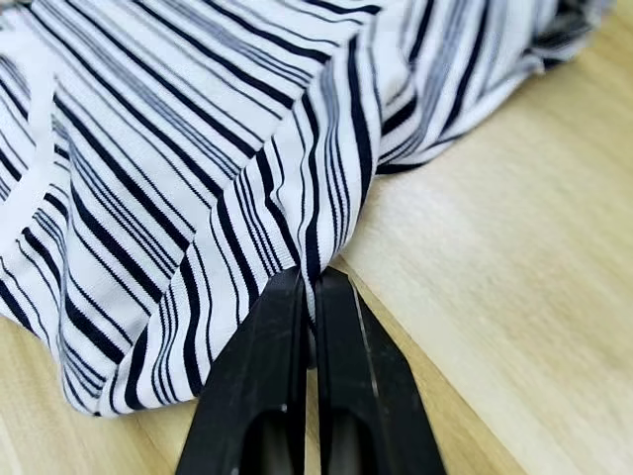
- the spot at pixel (369, 279) distance from viewpoint: 8.8cm
- true distance the spot at pixel (344, 337) to the spot at pixel (369, 279): 2.8cm
- estimated 3D distance, the spot at pixel (115, 33) to the spot at pixel (121, 413): 16.6cm
- distance camera to the spot at pixel (287, 69): 11.0cm
- camera range to the spot at pixel (121, 413): 10.4cm
- depth at the spot at pixel (392, 358): 6.2cm
